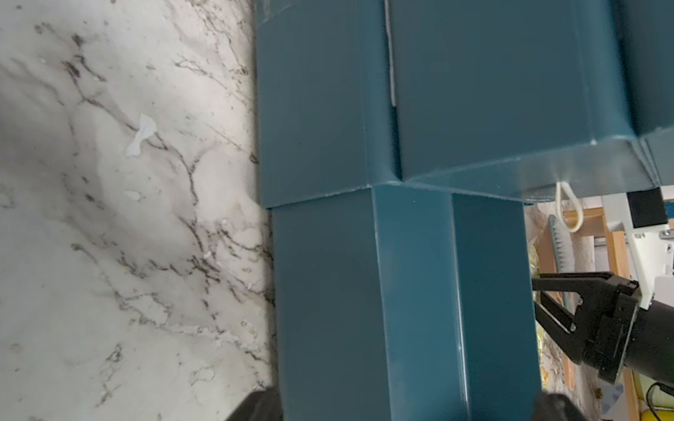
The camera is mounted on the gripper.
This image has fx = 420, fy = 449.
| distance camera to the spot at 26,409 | 13.5 cm |
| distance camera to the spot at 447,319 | 29.2 cm |
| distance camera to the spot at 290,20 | 17.8 cm |
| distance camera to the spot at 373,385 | 15.9 cm |
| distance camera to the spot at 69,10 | 15.0 cm |
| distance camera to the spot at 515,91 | 11.6 cm |
